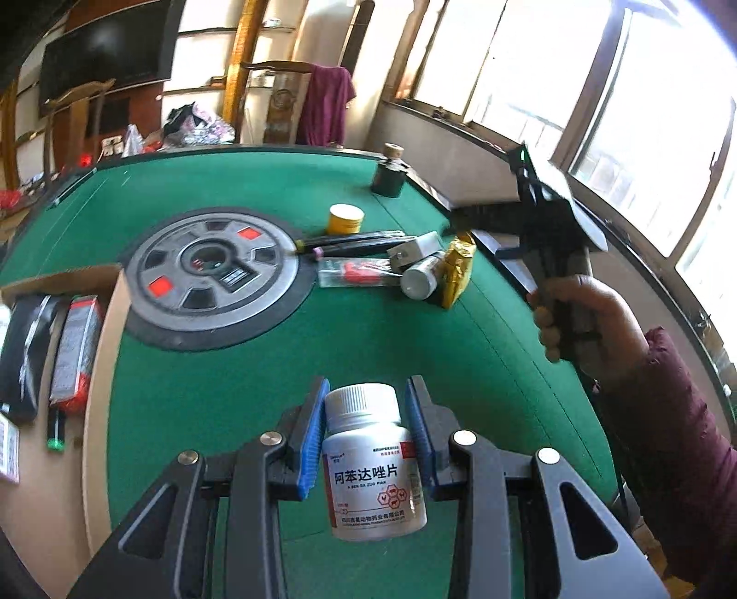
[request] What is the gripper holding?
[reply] It is holding a white bottle with a printed label between its jaws.
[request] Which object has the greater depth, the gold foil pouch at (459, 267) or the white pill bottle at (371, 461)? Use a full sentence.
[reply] Comparing how far the gold foil pouch at (459, 267) and the white pill bottle at (371, 461) are from the camera, the farther is the gold foil pouch.
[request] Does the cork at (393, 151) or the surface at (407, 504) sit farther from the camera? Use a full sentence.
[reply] Comparing how far the cork at (393, 151) and the surface at (407, 504) are from the camera, the farther is the cork at (393, 151).
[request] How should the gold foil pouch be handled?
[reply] Grip it gently so the foil does not tear or get crushed.
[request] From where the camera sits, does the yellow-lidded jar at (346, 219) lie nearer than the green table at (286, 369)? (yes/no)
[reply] No.
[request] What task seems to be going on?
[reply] Sorting small items into a box
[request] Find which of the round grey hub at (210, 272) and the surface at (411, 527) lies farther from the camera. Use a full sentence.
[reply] Out of the round grey hub at (210, 272) and the surface at (411, 527), the one further from the camera is the round grey hub at (210, 272).
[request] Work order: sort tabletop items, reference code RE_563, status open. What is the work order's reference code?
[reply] RE_563
